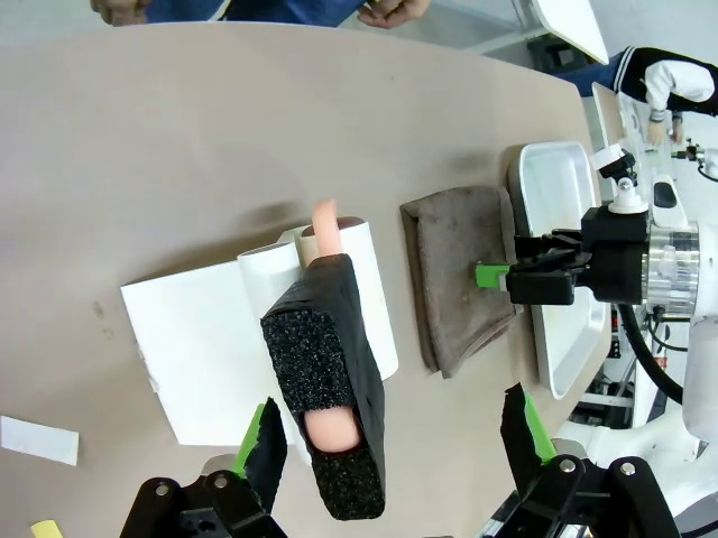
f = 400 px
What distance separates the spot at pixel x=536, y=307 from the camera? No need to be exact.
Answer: about 19 inches
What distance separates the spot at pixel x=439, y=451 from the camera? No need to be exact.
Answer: about 15 inches
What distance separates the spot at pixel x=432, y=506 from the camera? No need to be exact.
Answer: about 15 inches
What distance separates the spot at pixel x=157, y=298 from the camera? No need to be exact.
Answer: about 8 inches
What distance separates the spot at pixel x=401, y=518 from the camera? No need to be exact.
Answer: about 14 inches
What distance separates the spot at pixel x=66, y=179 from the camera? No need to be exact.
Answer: about 7 inches
